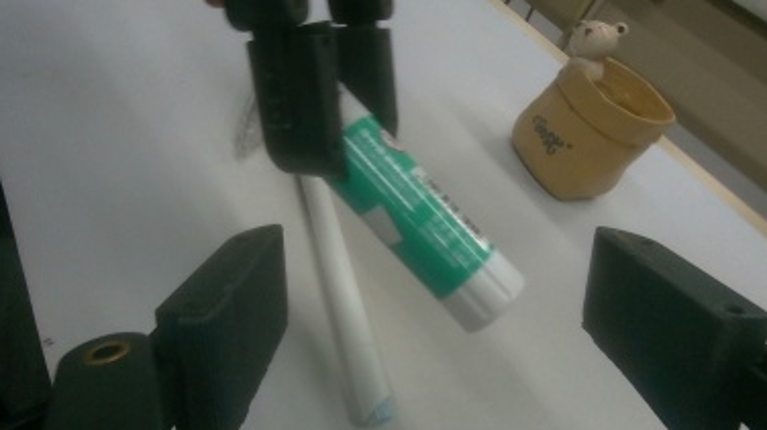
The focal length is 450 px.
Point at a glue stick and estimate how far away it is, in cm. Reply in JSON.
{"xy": [423, 212], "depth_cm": 13.0}
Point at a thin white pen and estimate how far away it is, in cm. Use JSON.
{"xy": [341, 284], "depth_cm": 19.8}
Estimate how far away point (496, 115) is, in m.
0.370
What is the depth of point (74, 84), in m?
0.229
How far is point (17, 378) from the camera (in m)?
0.142
